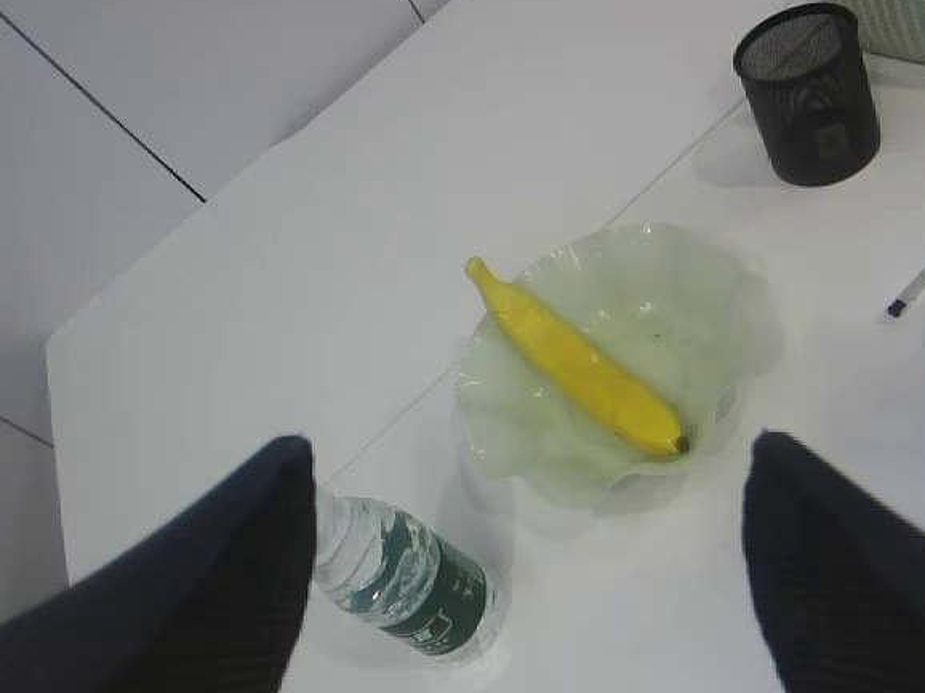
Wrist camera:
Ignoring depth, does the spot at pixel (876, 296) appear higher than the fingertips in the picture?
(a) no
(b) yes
b
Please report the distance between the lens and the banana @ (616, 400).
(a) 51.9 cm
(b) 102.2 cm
a
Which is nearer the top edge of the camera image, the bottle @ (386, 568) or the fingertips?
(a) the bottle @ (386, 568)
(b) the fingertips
b
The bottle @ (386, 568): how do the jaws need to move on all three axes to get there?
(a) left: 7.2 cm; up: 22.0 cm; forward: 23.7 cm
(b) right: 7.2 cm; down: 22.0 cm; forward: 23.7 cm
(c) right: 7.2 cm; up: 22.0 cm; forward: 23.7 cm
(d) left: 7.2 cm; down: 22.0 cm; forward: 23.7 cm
d
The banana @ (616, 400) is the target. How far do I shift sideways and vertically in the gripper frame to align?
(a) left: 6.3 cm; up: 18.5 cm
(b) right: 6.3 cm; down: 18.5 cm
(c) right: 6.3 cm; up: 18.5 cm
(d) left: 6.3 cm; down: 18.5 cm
b
